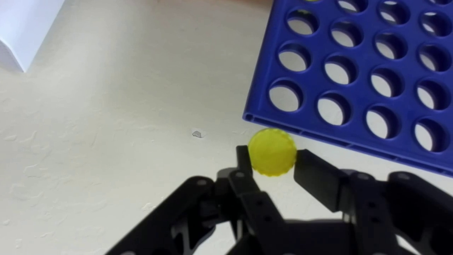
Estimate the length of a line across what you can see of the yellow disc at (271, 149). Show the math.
Physical size: about 3.0 cm
Endpoints: (267, 128), (277, 176)
Size in pixels = sqrt((277 - 267)^2 + (176 - 128)^2) = 49 px
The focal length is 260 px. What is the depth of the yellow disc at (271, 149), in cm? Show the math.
Distance from the camera = focal length * physical size / size in pixels = 260 * 3.0 / 49 = 15.9 cm
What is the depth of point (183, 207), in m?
0.100
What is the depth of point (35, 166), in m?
0.323
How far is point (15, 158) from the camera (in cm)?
32.3
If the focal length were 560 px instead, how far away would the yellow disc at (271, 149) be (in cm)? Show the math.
Distance from the camera = focal length * physical size / size in pixels = 560 * 3.0 / 49 = 34.3 cm
